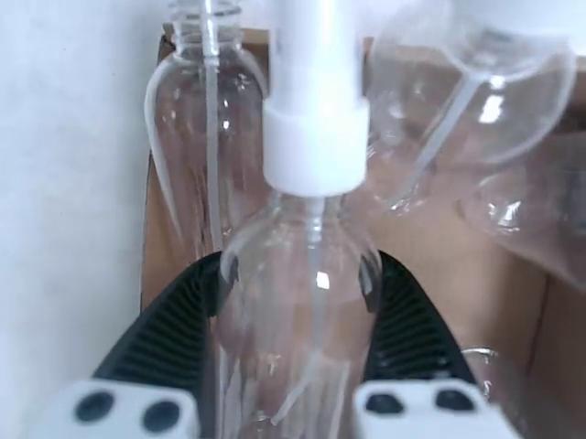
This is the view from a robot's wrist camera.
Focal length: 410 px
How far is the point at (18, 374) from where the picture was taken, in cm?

21.6 cm

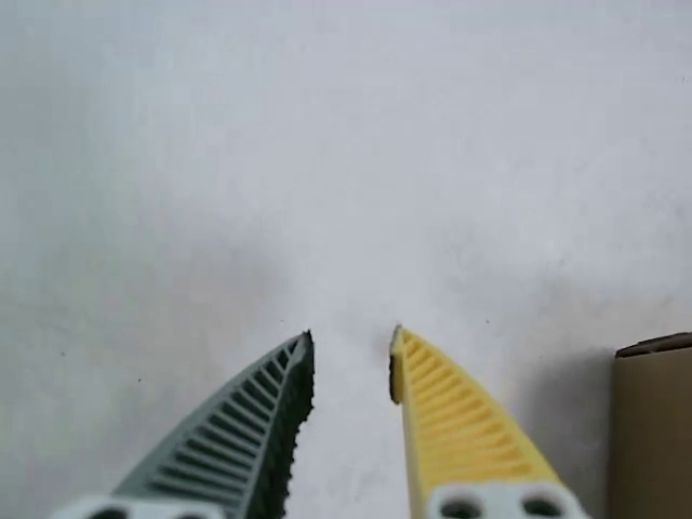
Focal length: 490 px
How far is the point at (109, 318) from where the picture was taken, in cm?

18.1 cm

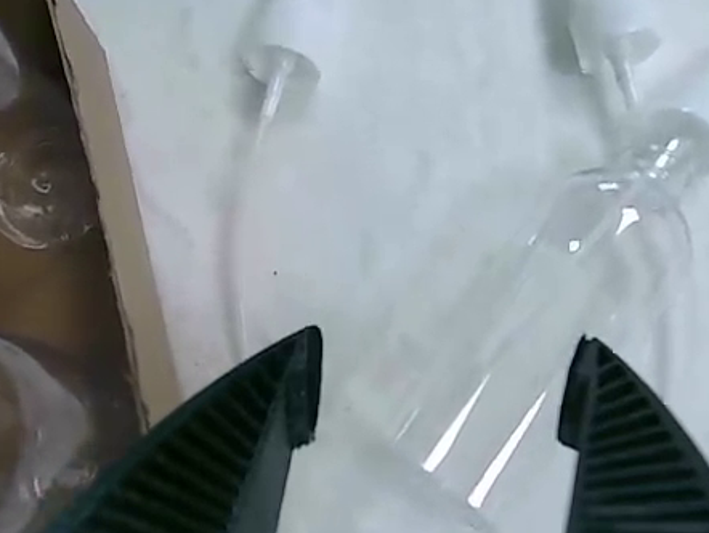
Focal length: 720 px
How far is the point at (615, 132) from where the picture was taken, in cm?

23.4 cm

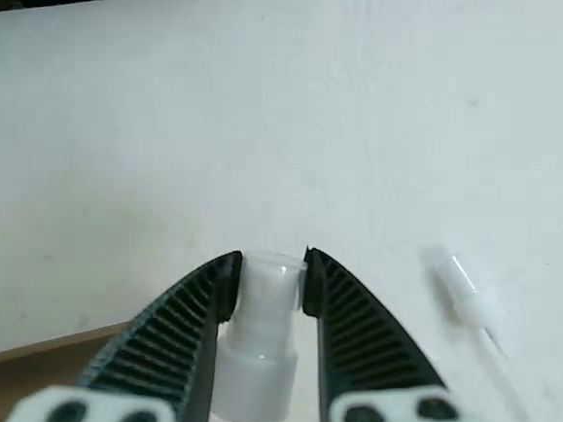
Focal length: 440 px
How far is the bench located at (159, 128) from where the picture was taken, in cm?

30.6 cm

